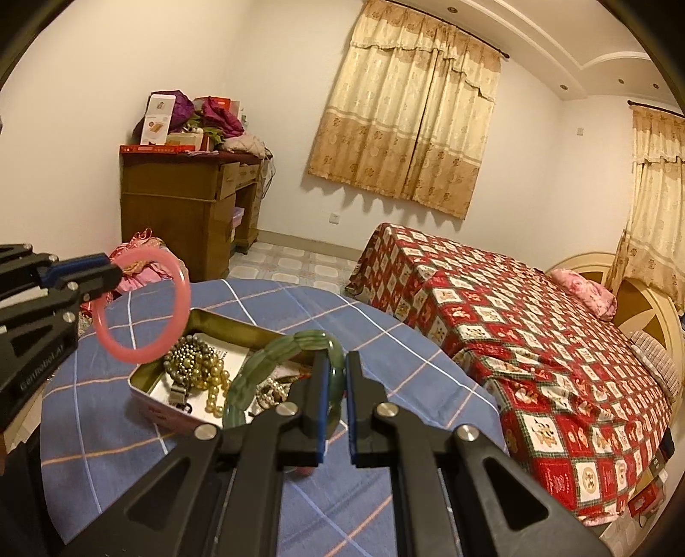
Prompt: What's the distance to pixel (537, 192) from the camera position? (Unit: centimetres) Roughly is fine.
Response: About 211 centimetres.

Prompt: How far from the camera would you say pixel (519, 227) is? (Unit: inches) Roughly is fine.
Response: 91 inches.

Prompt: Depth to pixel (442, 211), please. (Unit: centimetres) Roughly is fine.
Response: Depth: 228 centimetres.

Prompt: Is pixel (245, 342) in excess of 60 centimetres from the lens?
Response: No.

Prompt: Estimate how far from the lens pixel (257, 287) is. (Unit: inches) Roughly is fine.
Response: Pixel (257, 287) sits about 18 inches away.

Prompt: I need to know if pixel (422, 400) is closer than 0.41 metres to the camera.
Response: Yes.

